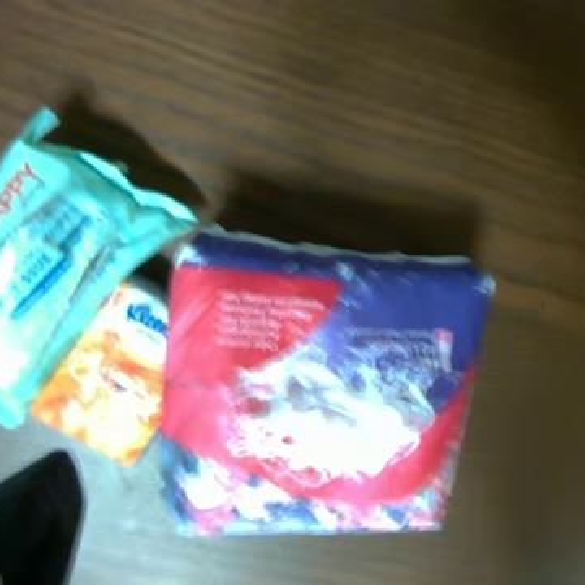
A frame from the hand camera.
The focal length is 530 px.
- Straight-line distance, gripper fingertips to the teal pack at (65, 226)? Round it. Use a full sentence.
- From the end effector fingertips to the teal pack it is 16 centimetres.
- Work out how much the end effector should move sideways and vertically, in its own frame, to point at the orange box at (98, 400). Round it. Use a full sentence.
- To line the gripper up with the orange box at (98, 400) in its own frame, it should move 10 centimetres left and 7 centimetres down.
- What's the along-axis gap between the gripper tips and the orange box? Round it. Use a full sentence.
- Counting only the direction the gripper points, the orange box is ahead of the jaw tips by 11 centimetres.
